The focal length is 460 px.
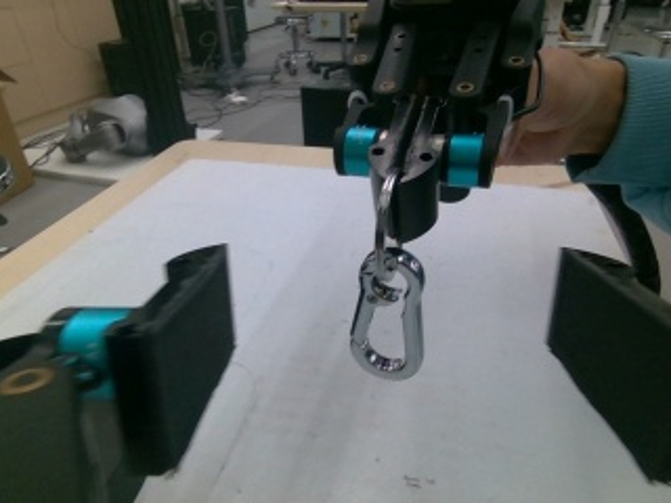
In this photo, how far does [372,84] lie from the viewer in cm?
16.7

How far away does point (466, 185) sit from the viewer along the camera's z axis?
0.434 feet

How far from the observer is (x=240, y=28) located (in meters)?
3.695

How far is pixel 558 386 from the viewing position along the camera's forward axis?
0.929 feet

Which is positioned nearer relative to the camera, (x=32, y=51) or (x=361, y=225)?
(x=361, y=225)

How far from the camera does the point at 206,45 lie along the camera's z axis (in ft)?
11.258

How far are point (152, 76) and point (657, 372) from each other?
1.422 meters

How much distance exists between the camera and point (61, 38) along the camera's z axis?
269.1cm

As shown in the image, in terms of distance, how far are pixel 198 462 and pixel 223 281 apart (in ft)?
0.626

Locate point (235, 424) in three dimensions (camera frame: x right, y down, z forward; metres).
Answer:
(-0.058, 0.102, 0.269)

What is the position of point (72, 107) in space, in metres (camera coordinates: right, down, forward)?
(-1.633, -0.892, 2.847)

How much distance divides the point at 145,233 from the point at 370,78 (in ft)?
1.158

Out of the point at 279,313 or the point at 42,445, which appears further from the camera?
the point at 279,313

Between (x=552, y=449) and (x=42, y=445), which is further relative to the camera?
(x=552, y=449)

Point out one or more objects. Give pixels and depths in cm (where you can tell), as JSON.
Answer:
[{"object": "silver carabiner clip", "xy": [386, 325], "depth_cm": 33.4}, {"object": "white mat", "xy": [290, 252], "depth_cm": 41.9}, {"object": "ring", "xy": [386, 198]}]

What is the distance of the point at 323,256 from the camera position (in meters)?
0.411

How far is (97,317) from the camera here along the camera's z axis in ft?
0.269

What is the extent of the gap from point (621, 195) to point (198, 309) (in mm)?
306
